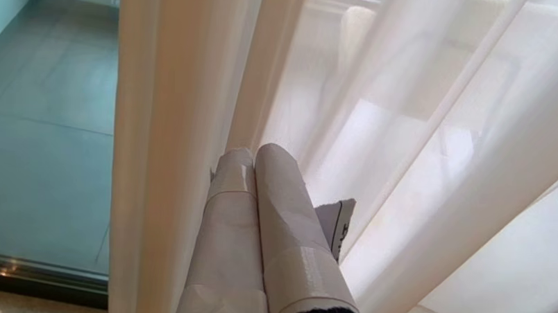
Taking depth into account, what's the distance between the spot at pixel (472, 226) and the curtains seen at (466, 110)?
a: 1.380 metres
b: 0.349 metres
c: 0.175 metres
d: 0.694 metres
c
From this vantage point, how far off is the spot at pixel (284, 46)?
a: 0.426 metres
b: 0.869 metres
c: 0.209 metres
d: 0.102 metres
a
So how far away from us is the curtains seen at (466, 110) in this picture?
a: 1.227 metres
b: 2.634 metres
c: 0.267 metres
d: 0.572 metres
d
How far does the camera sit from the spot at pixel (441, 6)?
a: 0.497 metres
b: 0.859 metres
a
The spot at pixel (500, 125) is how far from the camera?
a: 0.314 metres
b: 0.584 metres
b
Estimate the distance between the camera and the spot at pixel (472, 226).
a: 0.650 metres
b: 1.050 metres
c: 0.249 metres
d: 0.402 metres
a
